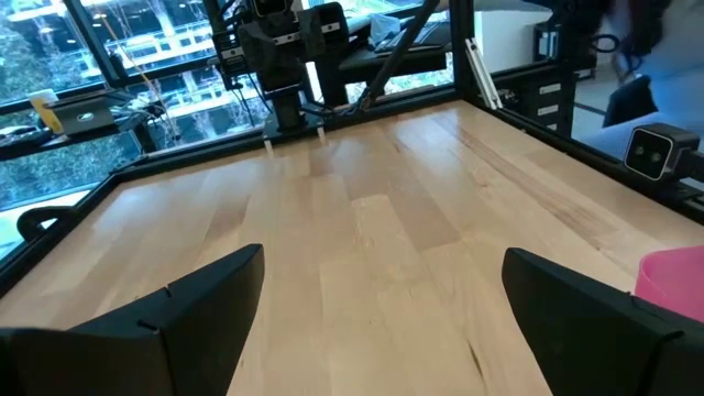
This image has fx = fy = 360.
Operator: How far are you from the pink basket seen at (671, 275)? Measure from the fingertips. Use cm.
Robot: 18 centimetres
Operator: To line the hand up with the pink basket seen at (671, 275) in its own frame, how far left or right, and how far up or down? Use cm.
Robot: right: 16 centimetres; down: 5 centimetres
